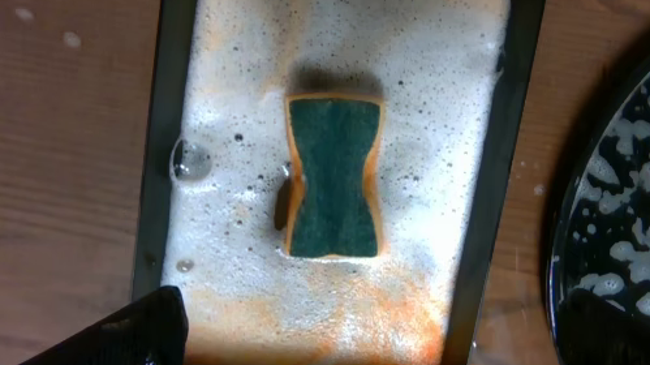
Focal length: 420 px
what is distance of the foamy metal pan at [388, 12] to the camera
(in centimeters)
24.2 cm from the camera.

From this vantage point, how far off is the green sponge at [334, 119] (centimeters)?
Roughly 22.3 cm from the viewpoint.

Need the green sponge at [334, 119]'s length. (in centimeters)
It's 8.7 cm long.

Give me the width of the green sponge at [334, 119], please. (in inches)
I'd put it at 1.8 in.

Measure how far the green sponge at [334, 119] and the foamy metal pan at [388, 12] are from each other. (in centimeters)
I'd say 7.3 cm.

